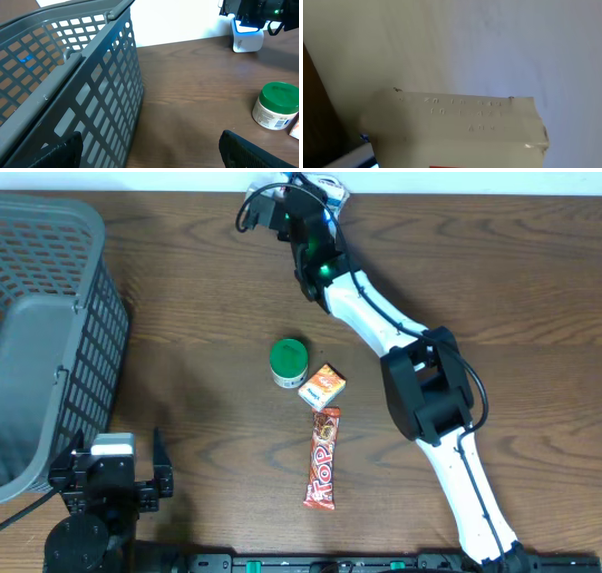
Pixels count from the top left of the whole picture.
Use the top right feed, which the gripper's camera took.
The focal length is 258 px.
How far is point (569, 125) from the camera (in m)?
0.17
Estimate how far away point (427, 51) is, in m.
0.17
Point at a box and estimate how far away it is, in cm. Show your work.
Location: (454, 166)
Opposite edges: (378, 162), (542, 162)
Size in pixels = 542 − 378 = 164 px
Physical size ≈ 4.1 cm
Depth = focal length × physical size ÷ size in pixels = 258 × 4.1 ÷ 164 = 6.4 cm
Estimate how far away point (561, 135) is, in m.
0.17
